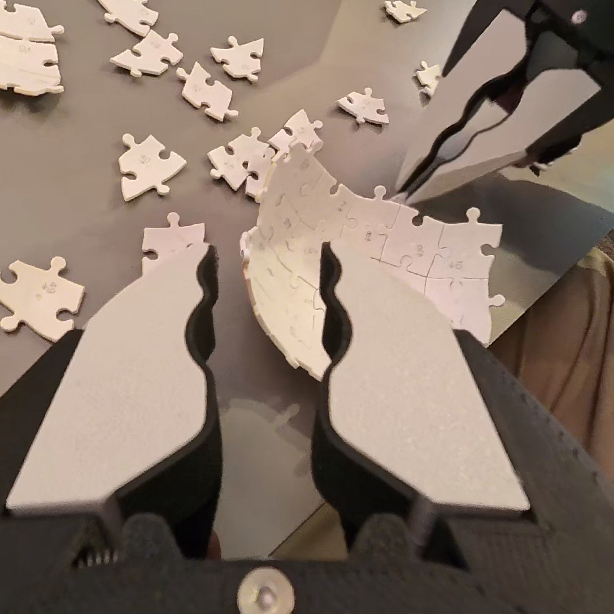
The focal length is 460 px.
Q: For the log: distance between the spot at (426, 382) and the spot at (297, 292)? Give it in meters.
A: That's roughly 0.132 m.
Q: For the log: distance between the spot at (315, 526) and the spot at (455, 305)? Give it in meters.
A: That's roughly 0.117 m.
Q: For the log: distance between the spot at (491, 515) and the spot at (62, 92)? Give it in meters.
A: That's roughly 0.244 m.
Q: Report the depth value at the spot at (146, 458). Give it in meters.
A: It's roughly 0.067 m from the lens.
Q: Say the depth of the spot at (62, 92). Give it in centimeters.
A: Around 20.9 cm.
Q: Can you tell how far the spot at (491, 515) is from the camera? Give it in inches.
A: It's roughly 2.6 in from the lens.
